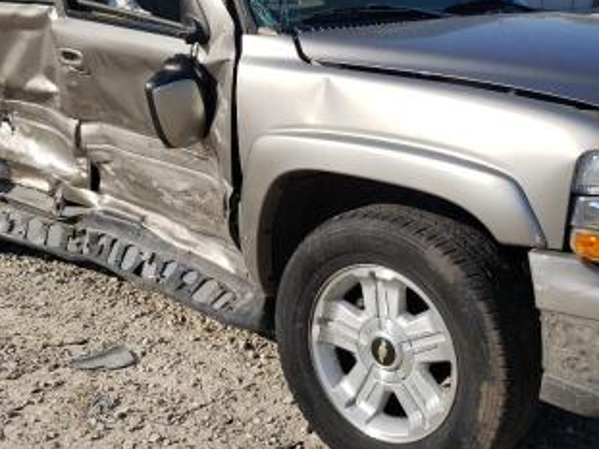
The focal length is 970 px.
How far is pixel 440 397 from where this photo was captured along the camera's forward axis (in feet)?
9.58

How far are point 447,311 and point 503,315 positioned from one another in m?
0.16

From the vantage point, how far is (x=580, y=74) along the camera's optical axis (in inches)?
109

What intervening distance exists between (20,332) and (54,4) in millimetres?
1405

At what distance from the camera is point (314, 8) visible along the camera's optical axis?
3.42m

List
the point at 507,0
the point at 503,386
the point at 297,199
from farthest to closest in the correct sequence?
the point at 507,0 > the point at 297,199 > the point at 503,386

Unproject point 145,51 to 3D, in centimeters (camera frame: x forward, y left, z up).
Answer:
(358, 58, 65)

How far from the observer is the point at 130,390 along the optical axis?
146 inches

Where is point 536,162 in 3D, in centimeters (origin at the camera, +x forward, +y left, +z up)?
(254, -62, 16)

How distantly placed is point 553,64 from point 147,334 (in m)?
2.16

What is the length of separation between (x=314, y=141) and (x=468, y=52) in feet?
1.78

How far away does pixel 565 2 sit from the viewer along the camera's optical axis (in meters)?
47.8

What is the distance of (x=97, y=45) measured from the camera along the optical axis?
12.4 feet

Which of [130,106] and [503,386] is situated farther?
[130,106]

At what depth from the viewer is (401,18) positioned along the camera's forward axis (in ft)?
11.6

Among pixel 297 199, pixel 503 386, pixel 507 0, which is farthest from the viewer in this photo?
pixel 507 0

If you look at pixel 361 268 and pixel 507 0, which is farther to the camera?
pixel 507 0

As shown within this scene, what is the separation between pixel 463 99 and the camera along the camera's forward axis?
269 centimetres

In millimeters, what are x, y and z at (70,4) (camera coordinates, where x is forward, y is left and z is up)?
(3915, 942, 902)

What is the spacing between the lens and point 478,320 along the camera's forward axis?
2.69 m

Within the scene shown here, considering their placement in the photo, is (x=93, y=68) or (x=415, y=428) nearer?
(x=415, y=428)

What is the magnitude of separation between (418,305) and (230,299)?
0.84 m

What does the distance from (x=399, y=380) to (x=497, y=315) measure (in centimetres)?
47
